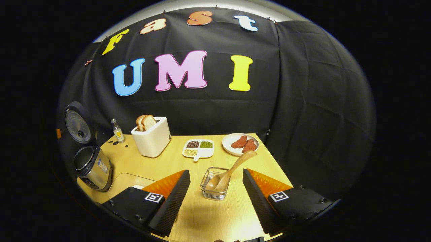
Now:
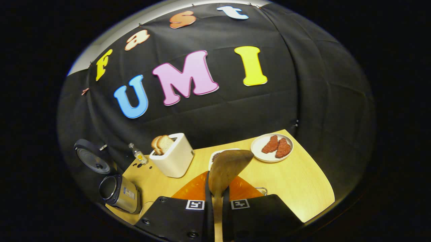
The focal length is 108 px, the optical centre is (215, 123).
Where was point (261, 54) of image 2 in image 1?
[252, 66]
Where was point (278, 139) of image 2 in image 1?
[247, 139]
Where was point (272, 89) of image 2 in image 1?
[253, 97]
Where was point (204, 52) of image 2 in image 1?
[205, 53]
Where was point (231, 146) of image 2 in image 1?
[205, 137]
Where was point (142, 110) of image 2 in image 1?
[133, 90]
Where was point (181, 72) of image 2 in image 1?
[179, 64]
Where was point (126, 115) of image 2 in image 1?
[116, 92]
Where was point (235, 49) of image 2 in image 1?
[232, 56]
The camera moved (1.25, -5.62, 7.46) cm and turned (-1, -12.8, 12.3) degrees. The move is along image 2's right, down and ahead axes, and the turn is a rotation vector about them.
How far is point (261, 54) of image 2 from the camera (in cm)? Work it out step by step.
Match in image 1: (252, 66)
Lens distortion: too large to triangulate
Estimated depth ~ 50.9 cm
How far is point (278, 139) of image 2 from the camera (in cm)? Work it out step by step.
Match in image 1: (247, 139)
Lens distortion: too large to triangulate
Estimated depth ~ 46.8 cm
